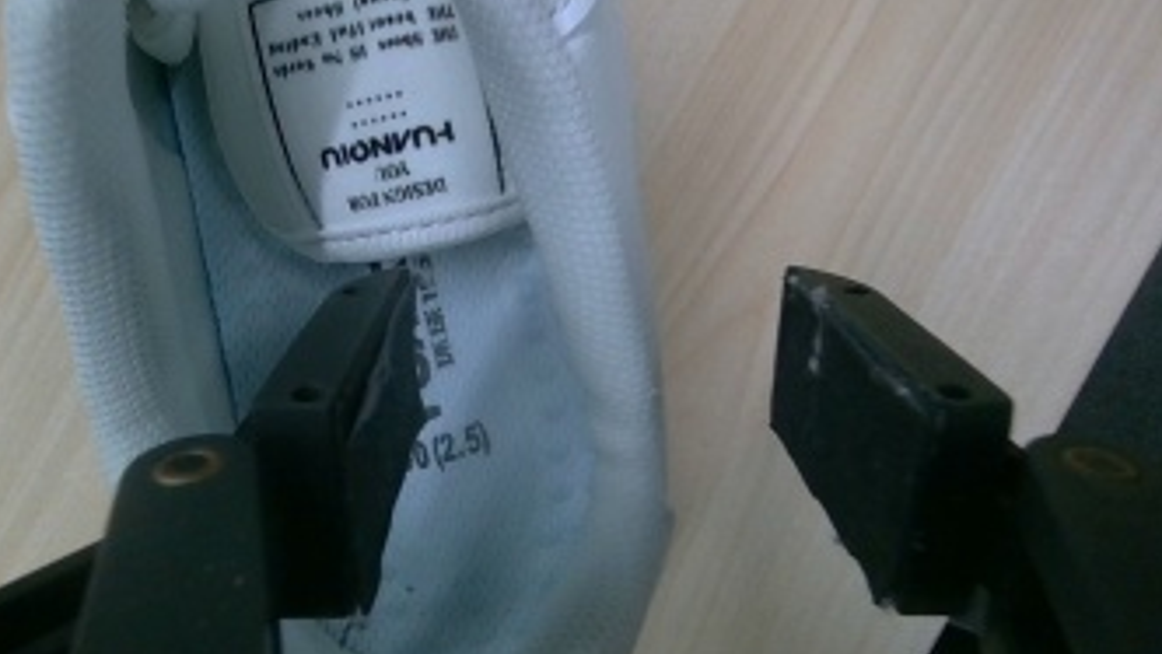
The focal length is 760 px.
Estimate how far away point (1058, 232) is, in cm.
17.3
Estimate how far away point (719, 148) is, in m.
0.18
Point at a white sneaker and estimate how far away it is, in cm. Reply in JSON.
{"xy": [348, 138], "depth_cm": 12.0}
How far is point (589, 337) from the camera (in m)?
0.10
